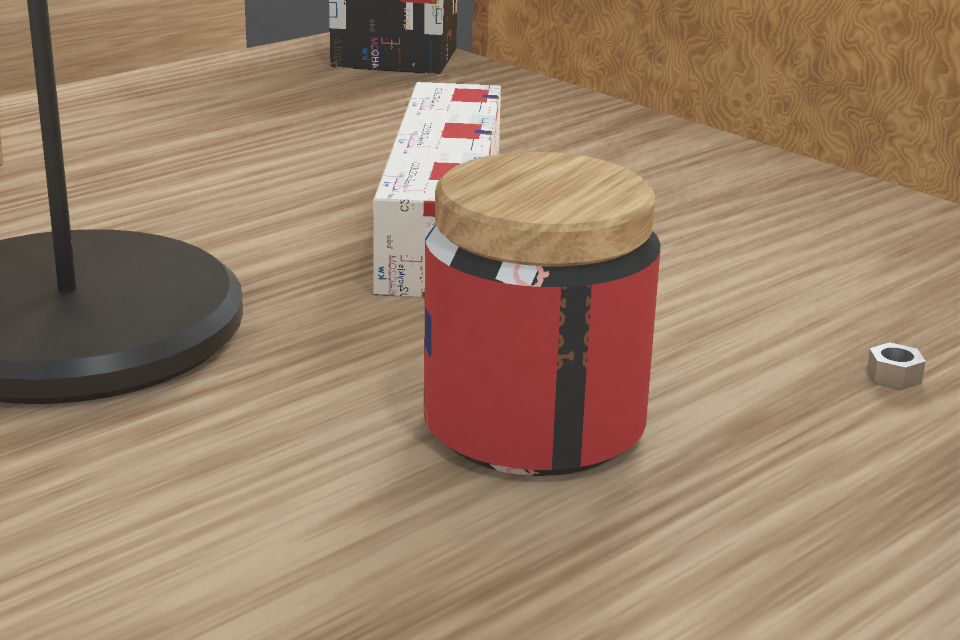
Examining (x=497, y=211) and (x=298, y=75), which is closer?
(x=497, y=211)

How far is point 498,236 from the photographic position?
49.1 centimetres

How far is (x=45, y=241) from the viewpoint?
2.176 ft

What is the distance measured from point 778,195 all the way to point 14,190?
39.5 centimetres

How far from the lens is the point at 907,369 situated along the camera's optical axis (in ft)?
1.937

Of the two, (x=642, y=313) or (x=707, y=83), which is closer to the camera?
(x=642, y=313)

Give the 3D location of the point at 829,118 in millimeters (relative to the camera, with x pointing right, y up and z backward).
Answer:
(228, 131, -981)

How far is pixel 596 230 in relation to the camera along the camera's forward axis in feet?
1.606

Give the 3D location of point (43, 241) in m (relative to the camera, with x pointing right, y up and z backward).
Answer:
(-0.192, 0.035, -0.663)

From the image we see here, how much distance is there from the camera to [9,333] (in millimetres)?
579

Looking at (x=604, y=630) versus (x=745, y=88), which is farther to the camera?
(x=745, y=88)

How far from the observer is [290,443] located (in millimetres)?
544

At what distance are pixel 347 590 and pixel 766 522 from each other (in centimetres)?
14.4

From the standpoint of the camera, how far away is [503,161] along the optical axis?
0.541 m

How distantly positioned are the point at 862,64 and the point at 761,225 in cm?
25.1

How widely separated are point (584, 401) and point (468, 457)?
48 millimetres

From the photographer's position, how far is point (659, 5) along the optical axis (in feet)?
3.476
